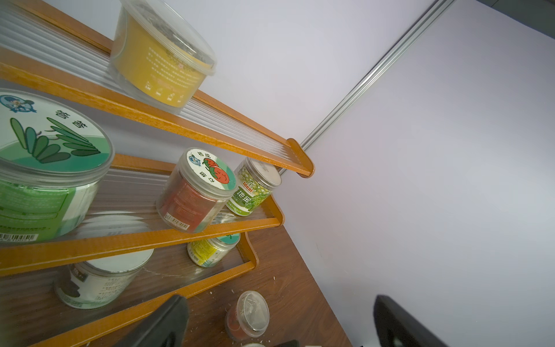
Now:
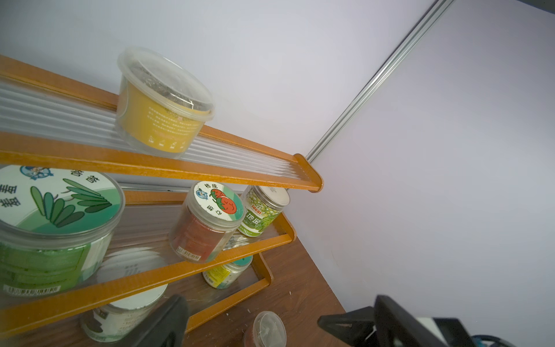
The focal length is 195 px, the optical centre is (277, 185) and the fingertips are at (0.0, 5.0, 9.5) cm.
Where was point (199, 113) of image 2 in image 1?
[201, 64]
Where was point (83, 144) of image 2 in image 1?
[75, 75]
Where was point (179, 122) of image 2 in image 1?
[179, 70]
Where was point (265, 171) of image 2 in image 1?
[260, 147]
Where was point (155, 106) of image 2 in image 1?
[155, 46]
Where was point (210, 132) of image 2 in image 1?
[207, 100]
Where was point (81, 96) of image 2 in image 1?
[72, 31]
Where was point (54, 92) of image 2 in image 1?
[41, 19]
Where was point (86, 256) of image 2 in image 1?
[69, 203]
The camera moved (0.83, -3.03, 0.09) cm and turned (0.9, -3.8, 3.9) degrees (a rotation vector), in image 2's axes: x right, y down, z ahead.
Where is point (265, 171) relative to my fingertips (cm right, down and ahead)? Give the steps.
Same point in image 1: (260, 147)
Lens distortion: small, but non-square pixels can throw off triangulation
Estimated depth ≈ 30.8 cm
Right of the camera = (x − centre x) × depth / focal length = (265 − 277) × 30.8 / 195 = -1.9 cm
Down from the camera = (y − centre y) × depth / focal length = (171 − 185) × 30.8 / 195 = -2.2 cm
Offset = (right, down, depth) − fingertips = (-1.9, -2.2, 30.8) − (0.0, 5.0, 9.5) = (-1.9, -7.2, 21.3) cm
Between the fingers? no
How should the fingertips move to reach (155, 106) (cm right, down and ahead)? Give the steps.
Same point in image 1: (155, 46)
Lens distortion: small, but non-square pixels can throw off triangulation
Estimated depth ≈ 15.4 cm
Right of the camera ≈ -9.7 cm
Down from the camera ≈ -5.9 cm
Offset = (right, down, depth) − fingertips = (-9.7, -5.9, 15.4) − (0.0, 5.0, 9.5) = (-9.7, -10.9, 5.9) cm
Between the fingers? no
